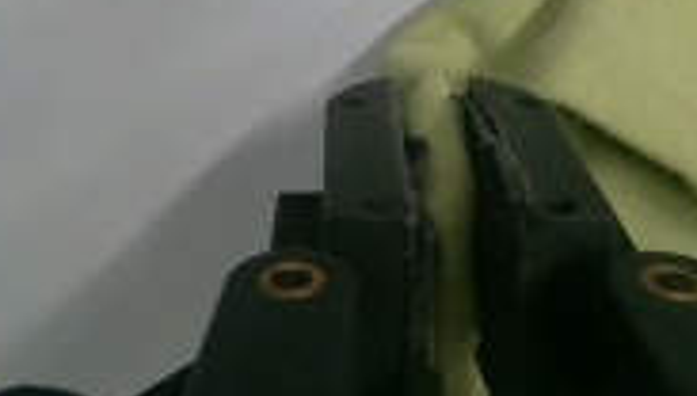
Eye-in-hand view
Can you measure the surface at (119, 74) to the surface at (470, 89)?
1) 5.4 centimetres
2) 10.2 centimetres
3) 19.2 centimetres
1
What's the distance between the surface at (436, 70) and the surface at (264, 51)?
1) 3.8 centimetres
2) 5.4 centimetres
1
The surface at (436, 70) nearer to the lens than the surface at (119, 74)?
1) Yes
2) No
1
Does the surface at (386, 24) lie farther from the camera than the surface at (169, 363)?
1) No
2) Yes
2
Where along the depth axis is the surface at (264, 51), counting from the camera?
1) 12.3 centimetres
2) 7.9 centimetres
1
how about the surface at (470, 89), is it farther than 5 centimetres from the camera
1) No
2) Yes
2
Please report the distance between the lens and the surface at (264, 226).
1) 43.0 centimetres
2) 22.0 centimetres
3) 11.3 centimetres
3
